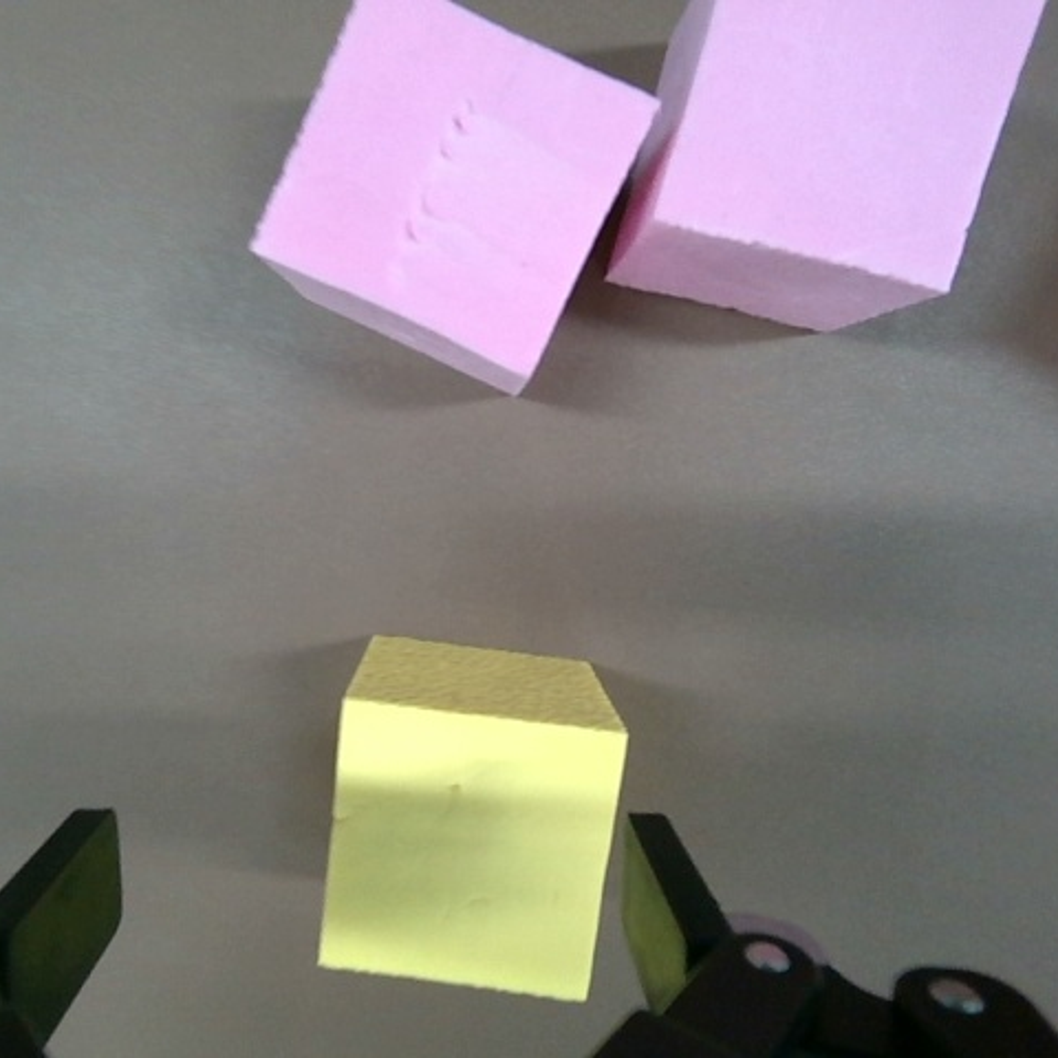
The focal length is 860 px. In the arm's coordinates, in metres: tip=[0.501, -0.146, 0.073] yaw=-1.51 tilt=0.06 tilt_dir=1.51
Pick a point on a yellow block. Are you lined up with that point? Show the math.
Yellow block: at (477, 754)
Spot straight below the gripper: (380, 819)
Offset right in the image ≈ 0.021 m
Offset up in the image ≈ 0.015 m
Image right, in the arm's axes = (cos(yaw), sin(yaw)) = (cos(-1.51), sin(-1.51)) = (0.061, -0.998)
Image up, in the arm's axes = (-sin(yaw), cos(yaw)) = (0.998, 0.061)
Move = offset right × image right + offset up × image up = 0.021 × (0.061, -0.998) + 0.015 × (0.998, 0.061) = (0.016, -0.020) m
Goal = tip + move = (0.501, -0.146) + (0.016, -0.020) = (0.517, -0.166) m
Length of the move = √(0.016² + (-0.020)²) = 0.026 m
Lined up (within 0.02 m)? 0.026 ≥ 0.02, so no
